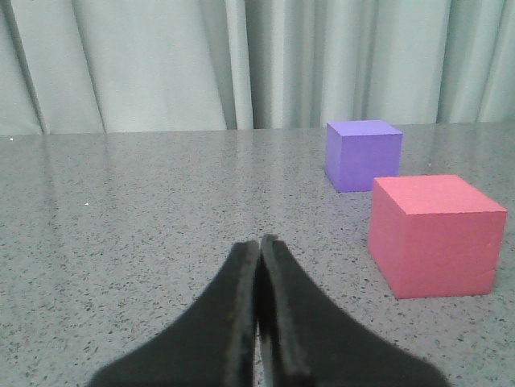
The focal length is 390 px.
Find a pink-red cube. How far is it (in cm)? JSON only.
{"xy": [435, 235], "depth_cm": 23.2}
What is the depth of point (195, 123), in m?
0.650
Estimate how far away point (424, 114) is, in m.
0.664
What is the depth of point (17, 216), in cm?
36.6
